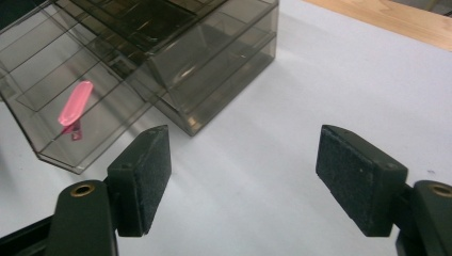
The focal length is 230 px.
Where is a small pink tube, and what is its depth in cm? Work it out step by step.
Pixel: (74, 107)
Edge pixels: (68, 99), (84, 107)
Size in pixels = sqrt((84 - 68)^2 + (107 - 99)^2) = 18 px
Real size: about 1.3 cm
Depth = focal length * real size / size in pixels = 230 * 1.3 / 18 = 16.6 cm
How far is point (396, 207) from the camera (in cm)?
6.9
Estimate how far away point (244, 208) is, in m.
0.188
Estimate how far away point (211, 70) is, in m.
0.192
